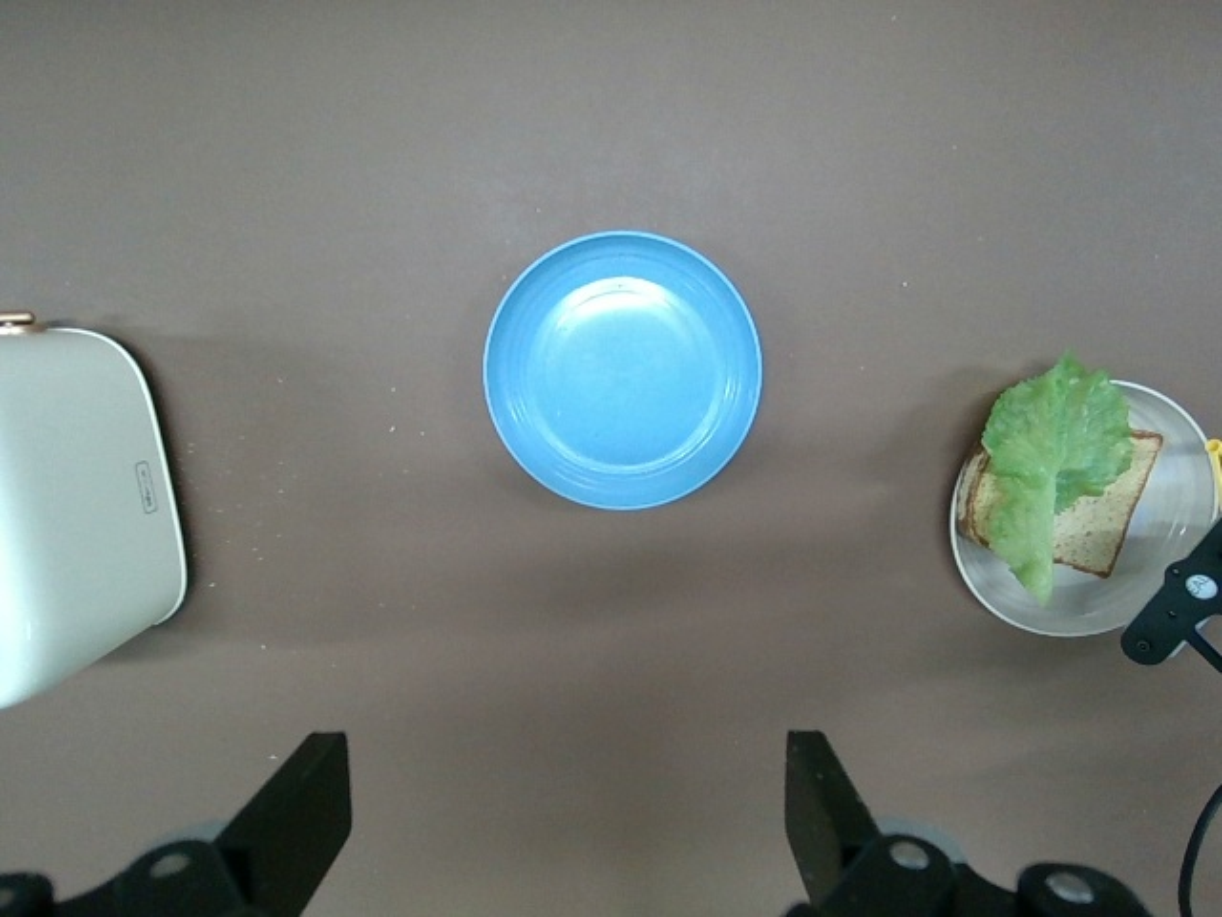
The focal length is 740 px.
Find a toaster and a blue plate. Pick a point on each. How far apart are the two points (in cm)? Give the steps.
Toaster: pixel (77, 505), depth ≈ 46.3 cm
Blue plate: pixel (625, 369), depth ≈ 54.4 cm
Gap across the image ≈ 36.0 cm
Depth gap = 54.4 - 46.3 = 8.1 cm
Total distance = sqrt(gap across the image^2 + depth gap^2) = sqrt(36.0^2 + 8.1^2) = 36.9 cm
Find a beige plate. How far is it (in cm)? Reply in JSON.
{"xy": [1175, 505], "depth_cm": 55.0}
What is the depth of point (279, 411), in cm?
56.0
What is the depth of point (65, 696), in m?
0.612
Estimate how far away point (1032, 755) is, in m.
0.609
